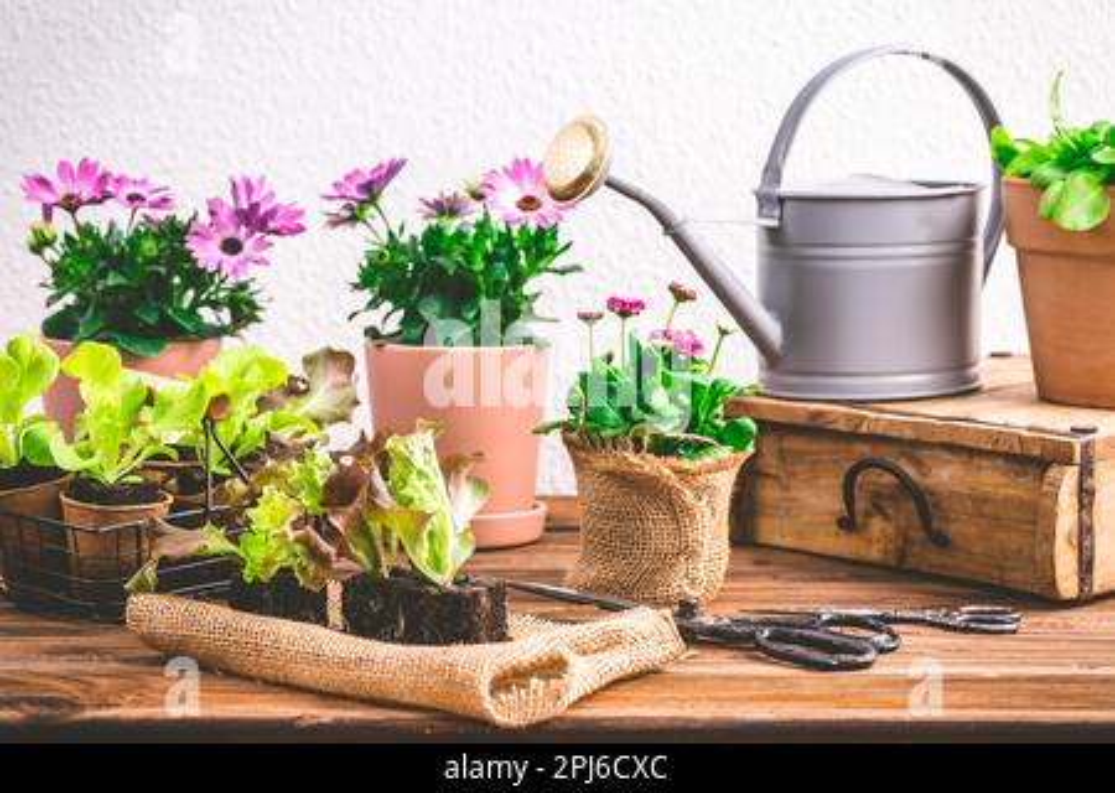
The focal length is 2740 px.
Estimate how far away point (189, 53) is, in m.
2.296
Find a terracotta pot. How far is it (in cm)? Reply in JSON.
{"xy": [472, 420], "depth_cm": 197.8}
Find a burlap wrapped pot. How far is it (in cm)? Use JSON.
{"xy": [652, 524], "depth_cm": 182.5}
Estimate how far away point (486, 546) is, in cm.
202.3
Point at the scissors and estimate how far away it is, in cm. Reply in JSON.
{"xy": [759, 630], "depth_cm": 175.0}
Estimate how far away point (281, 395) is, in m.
1.858
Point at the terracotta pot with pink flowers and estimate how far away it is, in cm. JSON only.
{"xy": [464, 323], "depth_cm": 197.6}
